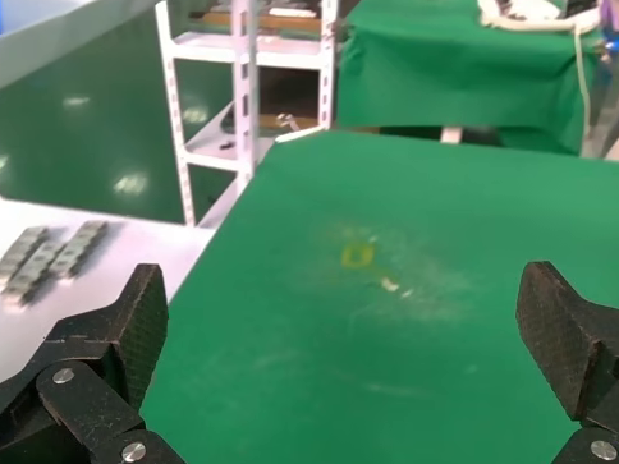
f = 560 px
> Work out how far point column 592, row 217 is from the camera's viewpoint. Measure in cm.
67.9 centimeters or so.
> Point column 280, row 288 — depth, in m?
It's roughly 0.555 meters from the lens.
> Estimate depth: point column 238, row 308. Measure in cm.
Maybe 52.7 centimeters.
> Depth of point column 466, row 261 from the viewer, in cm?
Maybe 59.8 centimeters.
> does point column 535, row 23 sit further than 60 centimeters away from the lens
yes
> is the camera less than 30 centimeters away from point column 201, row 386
no
